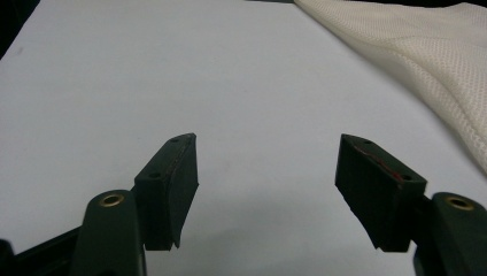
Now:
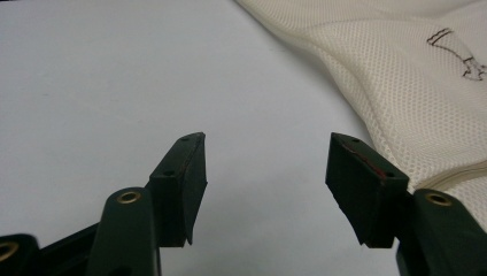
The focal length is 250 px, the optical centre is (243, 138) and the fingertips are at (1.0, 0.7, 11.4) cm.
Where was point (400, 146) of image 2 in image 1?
out of view
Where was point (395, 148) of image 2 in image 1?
out of view
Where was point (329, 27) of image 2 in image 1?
[413, 39]
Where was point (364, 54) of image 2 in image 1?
[451, 65]
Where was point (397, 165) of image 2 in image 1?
out of view
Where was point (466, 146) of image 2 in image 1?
out of view
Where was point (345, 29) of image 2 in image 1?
[429, 43]
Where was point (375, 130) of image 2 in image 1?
[470, 136]
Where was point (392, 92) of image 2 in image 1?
[483, 99]
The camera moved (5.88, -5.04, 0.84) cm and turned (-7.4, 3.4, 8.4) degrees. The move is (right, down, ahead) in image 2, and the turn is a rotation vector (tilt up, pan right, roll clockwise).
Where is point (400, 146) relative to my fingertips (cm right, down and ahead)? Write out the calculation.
In image 1: out of view, so can't triangulate
Estimated depth ≈ 18.4 cm
Right of the camera = (x - centre x) * depth / focal length = (400 - 243) * 18.4 / 250 = 11.6 cm
Down from the camera = (y - centre y) * depth / focal length = (146 - 138) * 18.4 / 250 = 0.6 cm
Offset = (right, down, depth) - fingertips = (11.6, 0.6, 18.4) - (1.0, 0.7, 11.4) = (10.6, -0.1, 7.0) cm
Would the fingertips close on that exact spot? no
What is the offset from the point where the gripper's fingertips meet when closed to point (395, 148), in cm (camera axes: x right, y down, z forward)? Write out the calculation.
In image 1: out of view, so can't triangulate
Estimated depth ≈ 18.2 cm
Right of the camera ≈ 11.2 cm
Down from the camera ≈ 0.8 cm
Offset = (right, down, depth) - fingertips = (11.2, 0.8, 18.2) - (1.0, 0.7, 11.4) = (10.2, 0.1, 6.8) cm
Would the fingertips close on that exact spot? no
